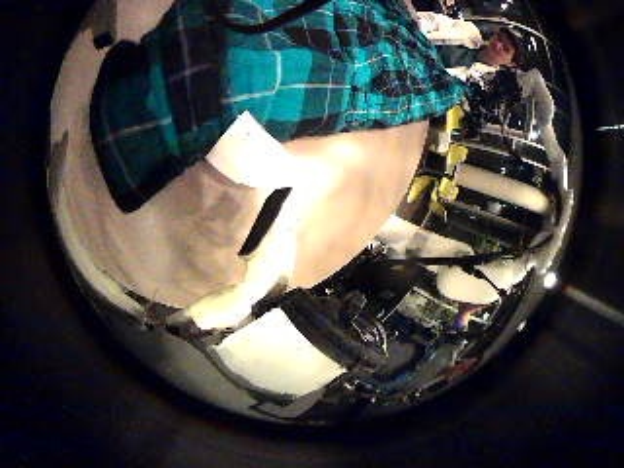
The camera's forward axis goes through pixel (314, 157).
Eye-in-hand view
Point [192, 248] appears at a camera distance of 10.2 cm.
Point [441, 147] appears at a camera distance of 285.2 cm.
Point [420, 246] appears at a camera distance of 29.4 cm.
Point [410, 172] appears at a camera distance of 34.3 cm.
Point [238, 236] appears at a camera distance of 12.9 cm.
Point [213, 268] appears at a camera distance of 11.6 cm.
